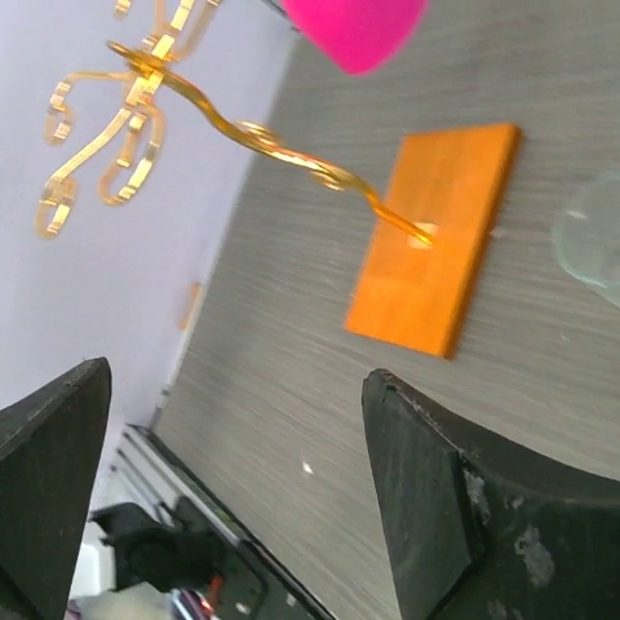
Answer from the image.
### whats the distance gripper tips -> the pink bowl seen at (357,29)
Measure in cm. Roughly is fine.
32 cm.

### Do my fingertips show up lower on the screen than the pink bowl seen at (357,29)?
Yes.

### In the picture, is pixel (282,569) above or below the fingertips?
Below.

